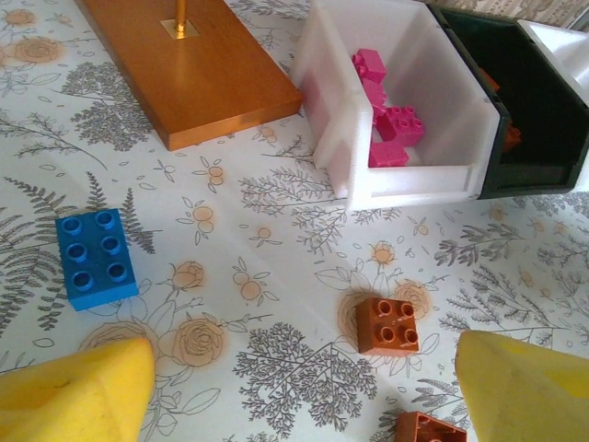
- pre-approach end effector alignment for the white bin at (x=428, y=78): Right 11.3 cm, up 4.8 cm
- end effector lateral offset to the orange lego at (x=387, y=331): Right 5.2 cm
- fingertips to the orange lego at (x=387, y=331) along approach axis: 9.5 cm
